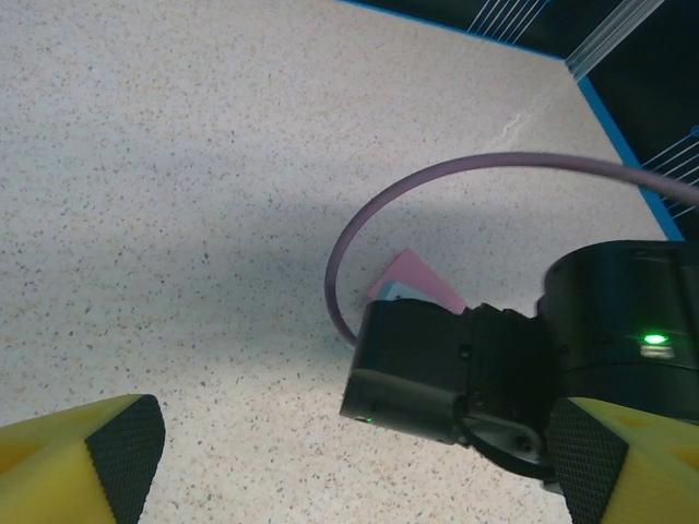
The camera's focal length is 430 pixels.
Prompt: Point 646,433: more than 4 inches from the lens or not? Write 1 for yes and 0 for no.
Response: 0

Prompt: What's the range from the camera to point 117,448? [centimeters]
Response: 7.7 centimeters or so.

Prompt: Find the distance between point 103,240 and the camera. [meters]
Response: It's roughly 0.327 meters from the lens.

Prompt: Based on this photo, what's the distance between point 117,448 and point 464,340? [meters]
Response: About 0.148 meters apart.

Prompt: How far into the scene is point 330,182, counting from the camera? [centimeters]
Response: 44.6 centimeters from the camera.

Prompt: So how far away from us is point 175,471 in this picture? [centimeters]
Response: Its depth is about 27.9 centimeters.

